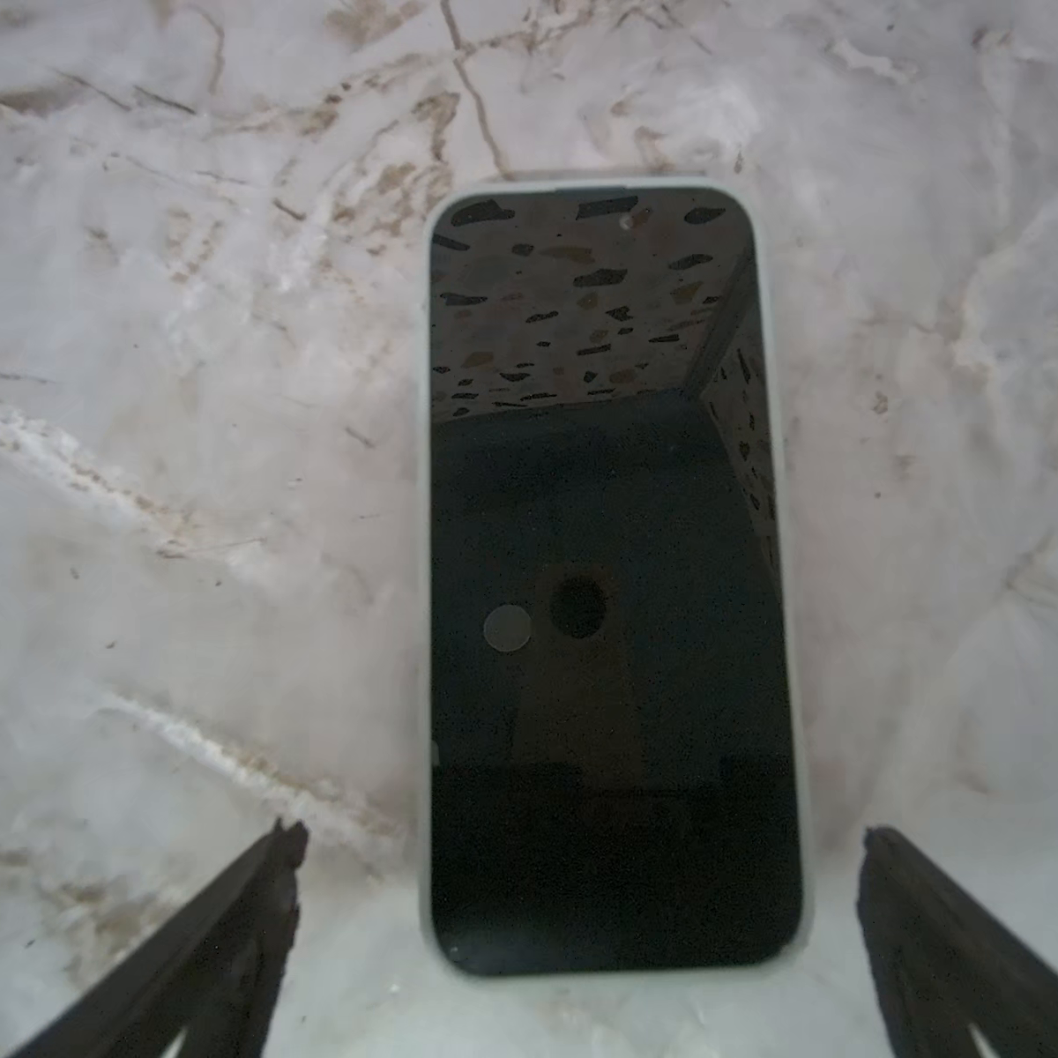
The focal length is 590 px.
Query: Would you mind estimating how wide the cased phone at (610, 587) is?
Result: 7 cm.
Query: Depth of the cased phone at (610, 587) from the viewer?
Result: 12 cm.
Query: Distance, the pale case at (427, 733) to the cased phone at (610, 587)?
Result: 4 cm.
